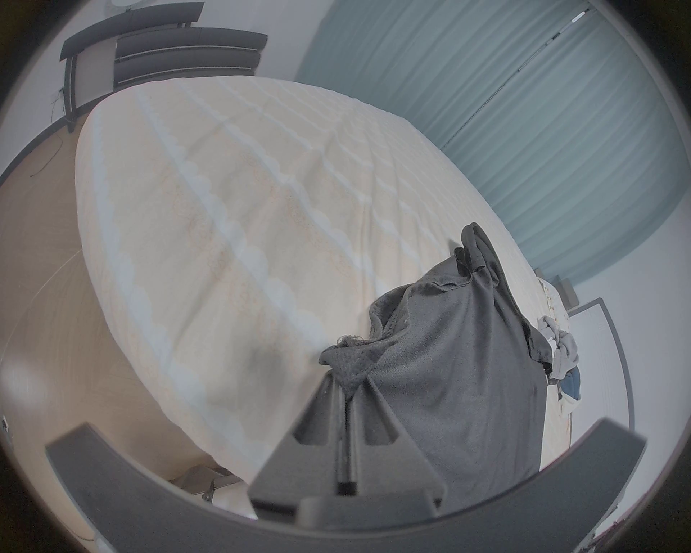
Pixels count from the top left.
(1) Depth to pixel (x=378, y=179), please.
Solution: about 25.5 cm
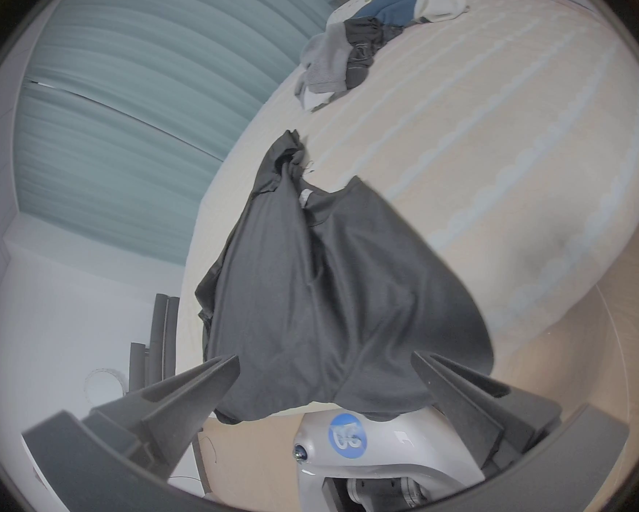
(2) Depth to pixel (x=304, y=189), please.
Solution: about 29.1 cm
